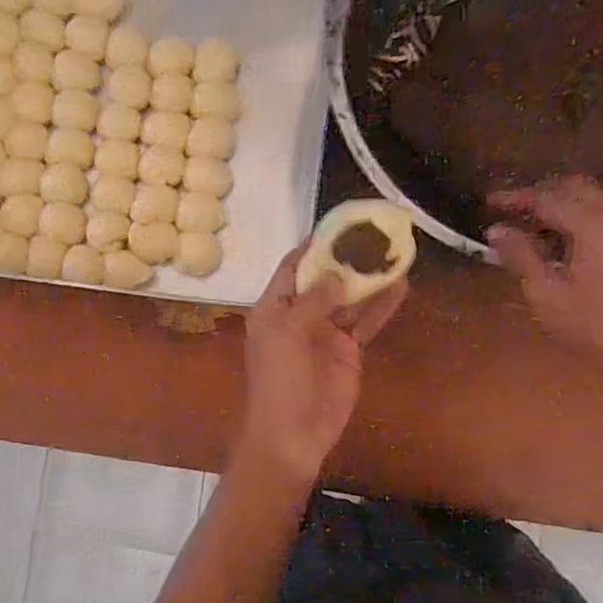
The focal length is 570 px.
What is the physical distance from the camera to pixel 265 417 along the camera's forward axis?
33.2 centimetres

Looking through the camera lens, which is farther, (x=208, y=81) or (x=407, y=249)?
(x=208, y=81)

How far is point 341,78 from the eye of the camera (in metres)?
0.47

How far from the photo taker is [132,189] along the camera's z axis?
56.5 centimetres

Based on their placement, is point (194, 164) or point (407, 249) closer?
point (407, 249)

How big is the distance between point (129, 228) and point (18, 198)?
11.9 cm

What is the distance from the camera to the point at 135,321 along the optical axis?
562 millimetres

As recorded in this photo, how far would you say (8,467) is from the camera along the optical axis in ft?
1.49

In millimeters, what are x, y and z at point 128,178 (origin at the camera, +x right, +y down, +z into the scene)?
(-177, -126, 568)

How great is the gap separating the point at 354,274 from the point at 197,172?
11.75 inches

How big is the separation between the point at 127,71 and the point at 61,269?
0.22 m

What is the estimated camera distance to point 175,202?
22.10 inches

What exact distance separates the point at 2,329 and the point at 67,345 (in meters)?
0.06

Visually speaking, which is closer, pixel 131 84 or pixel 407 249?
pixel 407 249

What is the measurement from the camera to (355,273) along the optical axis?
328mm

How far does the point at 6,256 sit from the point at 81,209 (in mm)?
89

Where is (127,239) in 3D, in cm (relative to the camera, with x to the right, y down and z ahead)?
(-17.6, -6.2, 55.5)

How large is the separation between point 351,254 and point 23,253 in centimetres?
37.6

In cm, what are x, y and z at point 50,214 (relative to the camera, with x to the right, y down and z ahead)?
(-25.5, -8.9, 55.4)

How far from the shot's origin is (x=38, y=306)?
0.51m

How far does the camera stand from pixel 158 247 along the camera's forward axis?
55.8 cm
